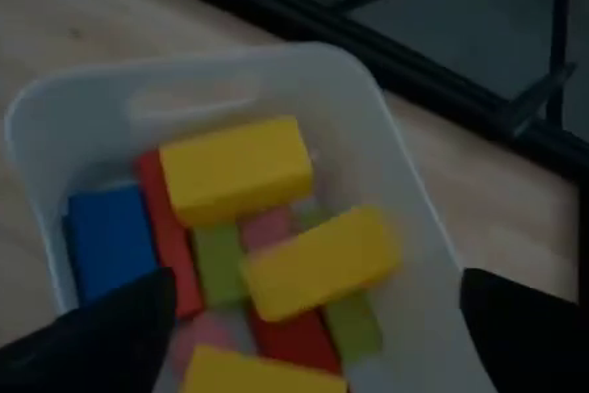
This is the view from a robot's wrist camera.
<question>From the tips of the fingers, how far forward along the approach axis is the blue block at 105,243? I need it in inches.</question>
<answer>Still 2.7 inches.</answer>
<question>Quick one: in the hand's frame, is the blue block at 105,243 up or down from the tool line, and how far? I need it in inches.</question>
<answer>The gripper should go 0.8 inches down.</answer>
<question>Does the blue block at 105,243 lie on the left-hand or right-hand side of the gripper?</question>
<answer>I'm going with left.</answer>
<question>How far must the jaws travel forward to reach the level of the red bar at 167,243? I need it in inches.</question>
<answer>Around 2.9 inches forward.</answer>
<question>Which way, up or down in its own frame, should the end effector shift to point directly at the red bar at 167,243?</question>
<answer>Shift down.</answer>
